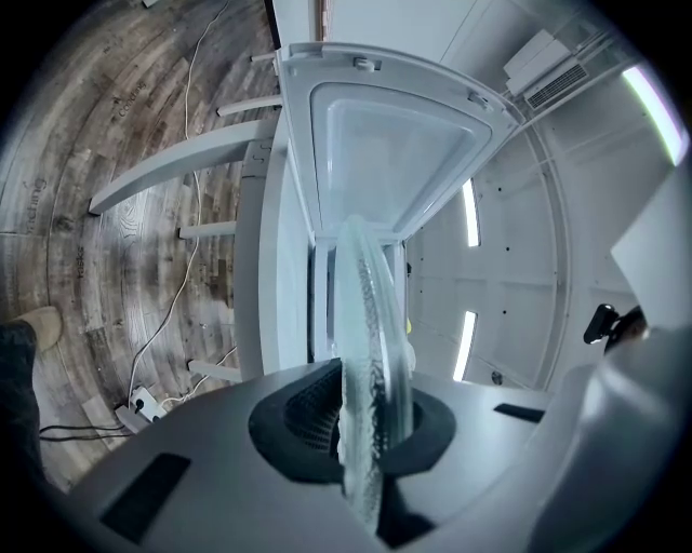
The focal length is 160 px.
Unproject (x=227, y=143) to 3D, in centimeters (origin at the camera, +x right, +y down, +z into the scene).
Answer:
(-19.3, -21.5, 18.1)

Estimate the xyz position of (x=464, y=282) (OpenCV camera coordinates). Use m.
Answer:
(2.343, 0.120, 2.865)

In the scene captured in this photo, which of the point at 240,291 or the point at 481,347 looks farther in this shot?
the point at 481,347

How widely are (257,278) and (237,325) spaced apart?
0.224 feet

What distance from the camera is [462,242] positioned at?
2930 millimetres

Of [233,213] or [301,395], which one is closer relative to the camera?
[301,395]

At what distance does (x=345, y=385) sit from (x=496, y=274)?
3194 millimetres

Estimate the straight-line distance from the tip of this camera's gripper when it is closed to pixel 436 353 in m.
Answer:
4.199

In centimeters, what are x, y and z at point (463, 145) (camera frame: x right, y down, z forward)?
(13.5, -15.4, 13.5)

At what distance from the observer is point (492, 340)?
2.015 meters

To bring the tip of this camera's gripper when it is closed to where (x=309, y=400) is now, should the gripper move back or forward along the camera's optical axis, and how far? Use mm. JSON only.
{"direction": "back", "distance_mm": 39}

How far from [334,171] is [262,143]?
125 mm

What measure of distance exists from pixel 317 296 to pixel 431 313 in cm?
419.3

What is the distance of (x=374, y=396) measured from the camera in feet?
0.226

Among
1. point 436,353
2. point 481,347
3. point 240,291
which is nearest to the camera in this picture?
point 240,291

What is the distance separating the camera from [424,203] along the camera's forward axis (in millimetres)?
248

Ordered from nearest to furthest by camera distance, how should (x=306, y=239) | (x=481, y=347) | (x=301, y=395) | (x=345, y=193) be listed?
(x=301, y=395) < (x=345, y=193) < (x=306, y=239) < (x=481, y=347)

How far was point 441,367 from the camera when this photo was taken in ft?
10.013

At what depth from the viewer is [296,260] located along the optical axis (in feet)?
0.893

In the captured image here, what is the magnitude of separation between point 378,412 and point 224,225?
882 millimetres

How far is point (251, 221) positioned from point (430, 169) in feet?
0.815

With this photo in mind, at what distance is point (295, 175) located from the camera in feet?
0.675

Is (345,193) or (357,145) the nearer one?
(357,145)

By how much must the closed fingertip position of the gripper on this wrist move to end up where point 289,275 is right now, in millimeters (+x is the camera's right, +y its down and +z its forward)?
(-91, -54, 113)

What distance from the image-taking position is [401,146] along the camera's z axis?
154mm

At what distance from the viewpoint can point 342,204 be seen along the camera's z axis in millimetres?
276

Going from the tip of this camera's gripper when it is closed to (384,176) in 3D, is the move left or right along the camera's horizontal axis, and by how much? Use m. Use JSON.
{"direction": "right", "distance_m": 0.044}
